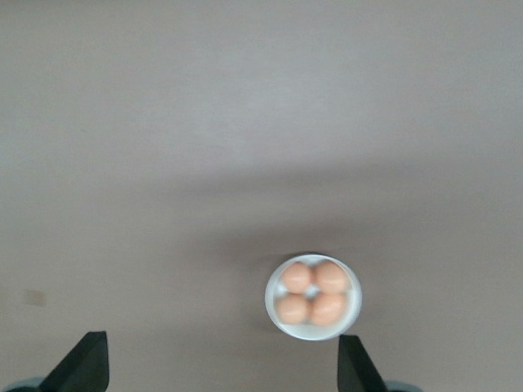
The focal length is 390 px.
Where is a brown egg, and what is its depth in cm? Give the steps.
Position in the image: (329, 305)
Edges: (312, 308), (345, 310)
Apparent span = √((345 - 312)² + (310 - 308)²) = 33 px
Physical span ≈ 4.5 cm
Depth = focal length · physical span / apparent span = 390 · 4.5 / 33 = 53.2 cm
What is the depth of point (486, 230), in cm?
53.9
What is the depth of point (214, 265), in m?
0.563
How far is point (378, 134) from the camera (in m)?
0.526
